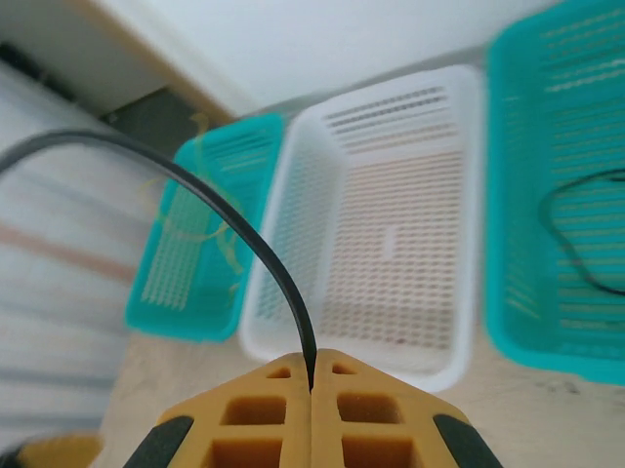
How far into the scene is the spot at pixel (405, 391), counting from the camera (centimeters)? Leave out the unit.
7.2
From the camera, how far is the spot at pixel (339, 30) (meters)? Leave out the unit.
0.541
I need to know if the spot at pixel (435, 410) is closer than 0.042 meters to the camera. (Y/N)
N
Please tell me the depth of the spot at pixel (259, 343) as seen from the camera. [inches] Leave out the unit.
17.5
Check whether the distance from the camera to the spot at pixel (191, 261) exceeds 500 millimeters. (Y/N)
Y
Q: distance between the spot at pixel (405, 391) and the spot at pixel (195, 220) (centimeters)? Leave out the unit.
69.4
